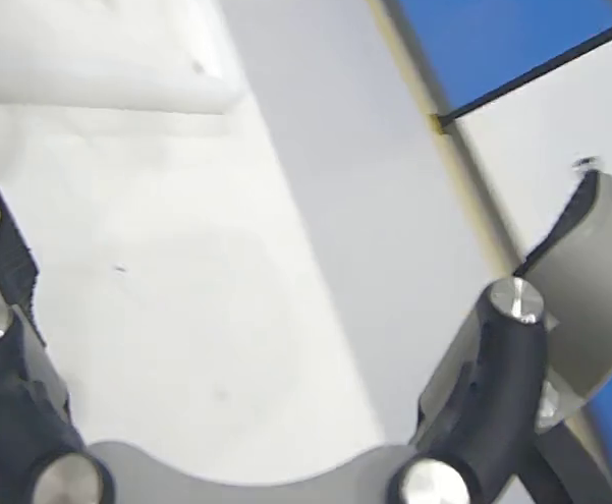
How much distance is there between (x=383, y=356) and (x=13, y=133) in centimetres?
154.9

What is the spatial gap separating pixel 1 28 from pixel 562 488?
0.37 metres

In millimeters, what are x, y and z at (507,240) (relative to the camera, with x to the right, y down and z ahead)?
(1131, -62, 2894)

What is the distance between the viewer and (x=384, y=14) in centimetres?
295.0

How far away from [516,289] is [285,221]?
1.454 ft

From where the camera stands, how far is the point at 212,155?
0.47 meters

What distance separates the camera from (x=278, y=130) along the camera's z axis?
5.555 feet

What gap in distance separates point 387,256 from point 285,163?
0.59 metres

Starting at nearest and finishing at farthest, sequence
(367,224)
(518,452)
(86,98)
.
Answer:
1. (518,452)
2. (86,98)
3. (367,224)

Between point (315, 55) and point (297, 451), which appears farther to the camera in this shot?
point (315, 55)

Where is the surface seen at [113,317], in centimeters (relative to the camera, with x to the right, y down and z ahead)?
(-13.9, 4.7, 34.8)

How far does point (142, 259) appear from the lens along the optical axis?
37.8 centimetres

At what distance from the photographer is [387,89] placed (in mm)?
2596

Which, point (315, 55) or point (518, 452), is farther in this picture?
point (315, 55)

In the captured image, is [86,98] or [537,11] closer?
[86,98]

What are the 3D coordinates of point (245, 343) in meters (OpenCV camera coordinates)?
(-0.056, 0.078, 0.436)

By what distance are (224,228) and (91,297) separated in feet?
0.48

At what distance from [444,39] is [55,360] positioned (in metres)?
3.02

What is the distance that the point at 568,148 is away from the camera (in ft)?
8.55

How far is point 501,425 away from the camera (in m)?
0.07

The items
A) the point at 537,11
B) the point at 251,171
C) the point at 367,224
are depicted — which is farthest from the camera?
the point at 537,11

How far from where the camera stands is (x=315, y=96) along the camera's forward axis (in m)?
1.96

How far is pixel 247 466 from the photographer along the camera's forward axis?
0.41 metres
